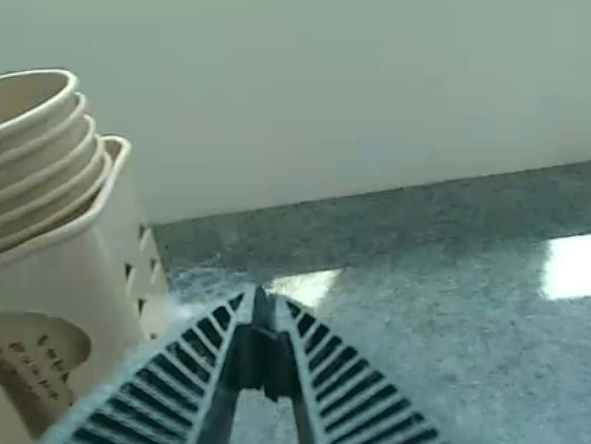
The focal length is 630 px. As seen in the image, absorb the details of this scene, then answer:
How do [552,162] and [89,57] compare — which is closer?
[89,57]

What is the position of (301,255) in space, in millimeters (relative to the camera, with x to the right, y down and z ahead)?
(4, 24, 456)

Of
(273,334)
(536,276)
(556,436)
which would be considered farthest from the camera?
(536,276)

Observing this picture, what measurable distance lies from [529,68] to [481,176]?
0.308ft

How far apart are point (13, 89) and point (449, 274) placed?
281 mm

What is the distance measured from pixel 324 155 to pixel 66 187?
1.063ft

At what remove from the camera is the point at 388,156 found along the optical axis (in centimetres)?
50.6

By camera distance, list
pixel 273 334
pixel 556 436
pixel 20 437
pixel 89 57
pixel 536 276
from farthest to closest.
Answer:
1. pixel 89 57
2. pixel 536 276
3. pixel 556 436
4. pixel 20 437
5. pixel 273 334

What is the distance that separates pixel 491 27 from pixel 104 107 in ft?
0.98

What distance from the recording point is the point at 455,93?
0.48m

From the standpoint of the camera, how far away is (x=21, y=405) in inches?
9.12

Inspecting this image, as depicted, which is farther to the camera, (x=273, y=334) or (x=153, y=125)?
(x=153, y=125)

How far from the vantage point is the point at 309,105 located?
48.1cm

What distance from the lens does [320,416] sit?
0.309 feet

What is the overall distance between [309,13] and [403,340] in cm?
24.0

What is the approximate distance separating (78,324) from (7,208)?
4.6cm

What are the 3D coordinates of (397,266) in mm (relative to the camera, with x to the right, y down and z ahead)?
(69, 30, 424)

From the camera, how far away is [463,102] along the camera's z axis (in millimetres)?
482

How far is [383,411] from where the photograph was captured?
0.306ft

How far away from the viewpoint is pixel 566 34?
0.46 metres

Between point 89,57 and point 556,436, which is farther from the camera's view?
point 89,57

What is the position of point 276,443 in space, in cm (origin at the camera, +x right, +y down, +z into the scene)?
(-0.9, 10.7, 31.2)

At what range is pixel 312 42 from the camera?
0.46 m
